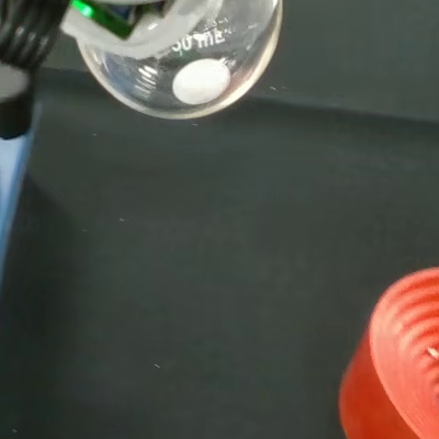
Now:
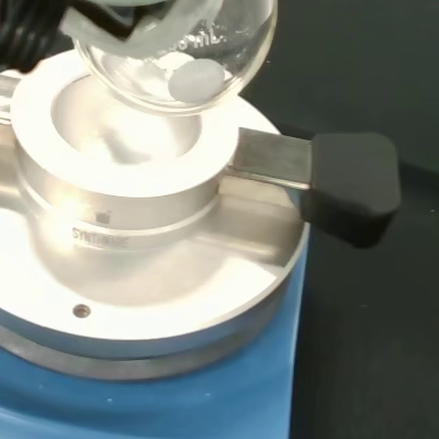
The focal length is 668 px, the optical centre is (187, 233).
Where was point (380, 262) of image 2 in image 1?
[140, 176]
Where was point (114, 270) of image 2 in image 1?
out of view
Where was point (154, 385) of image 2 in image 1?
out of view
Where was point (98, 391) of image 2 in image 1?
out of view
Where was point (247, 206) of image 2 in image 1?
out of view
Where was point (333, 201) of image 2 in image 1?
out of view
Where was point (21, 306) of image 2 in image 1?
out of view
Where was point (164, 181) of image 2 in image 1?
out of view
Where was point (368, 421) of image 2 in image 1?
[119, 318]
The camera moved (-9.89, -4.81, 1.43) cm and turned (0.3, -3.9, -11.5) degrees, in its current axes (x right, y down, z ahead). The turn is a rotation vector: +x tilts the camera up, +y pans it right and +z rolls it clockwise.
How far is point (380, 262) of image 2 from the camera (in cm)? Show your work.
Match in image 1: (140, 176)
Lens distortion: small
Corrected for the turn = (140, 176) rotated by (-0.3, 3.9, 11.5) degrees = (197, 176)
Shift in x = 197 − 380 = -183 px
Pixels from centre = 197 − 187 = 10 px
Depth = (focal length × move right − pixels from centre × move ahead) ÷ shift = (668 × (-9.89) − 10 × 1.43) ÷ (-183) = (-6606.52 − 14.3) ÷ (-183) = -6620.82 ÷ (-183) = 36.2 cm
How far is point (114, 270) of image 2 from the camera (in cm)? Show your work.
Match in image 1: out of view, so can't triangulate
Depth by eye ≈ 22.2 cm
